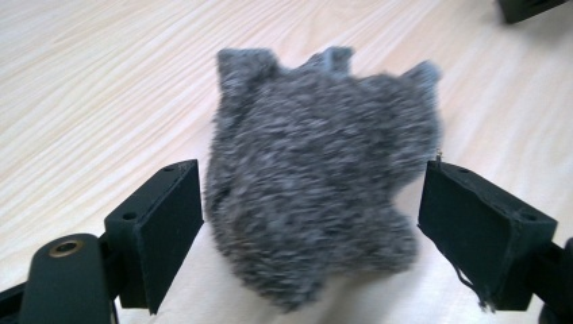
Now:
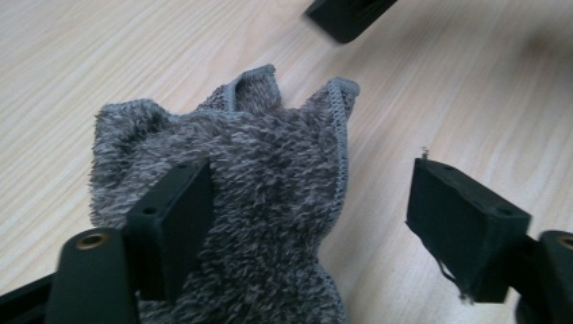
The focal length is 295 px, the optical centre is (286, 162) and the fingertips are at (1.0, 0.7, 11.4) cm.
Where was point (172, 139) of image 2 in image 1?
[294, 84]
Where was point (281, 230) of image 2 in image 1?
[377, 172]
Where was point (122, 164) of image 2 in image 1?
[247, 100]
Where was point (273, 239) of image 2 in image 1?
[367, 180]
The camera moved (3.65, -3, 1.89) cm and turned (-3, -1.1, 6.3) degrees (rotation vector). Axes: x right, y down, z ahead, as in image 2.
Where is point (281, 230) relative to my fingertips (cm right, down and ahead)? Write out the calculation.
Same point in image 1: (377, 172)
Lens distortion: small
With the camera's turn undone = (377, 172) rotated by (3, 1.1, -6.3) degrees = (383, 146)
Shift in x = 383 - 281 = 102 px
Pixels from centre = 383 - 286 = 97 px
Depth = (focal length × move right - pixels from centre × move ahead) / shift = (295 × 3.65 - 97 × 1.89) / 102 = (1076.75 - 183.33) / 102 = 893.42 / 102 = 8.8 cm
Right of the camera = (x - centre x) × depth / focal length = (281 - 286) × 8.8 / 295 = -0.1 cm
Down from the camera = (y - centre y) × depth / focal length = (230 - 162) × 8.8 / 295 = 2.0 cm
From the fingertips = (right, down, depth) - fingertips = (-0.1, 2.0, 8.8) - (1.0, 0.7, 11.4) = (-1.1, 1.3, -2.6) cm
Between the fingers? maybe
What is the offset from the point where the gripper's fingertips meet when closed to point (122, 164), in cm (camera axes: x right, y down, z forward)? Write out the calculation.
Same point in image 1: (247, 100)
Lens distortion: small
With the camera's turn undone = (247, 100) rotated by (3, 1.1, -6.3) degrees = (245, 88)
Shift in x = 245 - 122 = 123 px
Pixels from centre = 245 - 286 = -41 px
Depth = (focal length × move right - pixels from centre × move ahead) / shift = (295 × 3.65 - (-41) × 1.89) / 123 = (1076.75 - (-77.49)) / 123 = 1154.24 / 123 = 9.4 cm
Right of the camera = (x - centre x) × depth / focal length = (122 - 286) × 9.4 / 295 = -5.2 cm
Down from the camera = (y - centre y) × depth / focal length = (164 - 162) × 9.4 / 295 = 0.1 cm
From the fingertips = (right, down, depth) - fingertips = (-5.2, 0.1, 9.4) - (1.0, 0.7, 11.4) = (-6.2, -0.6, -2.0) cm
Between the fingers? no
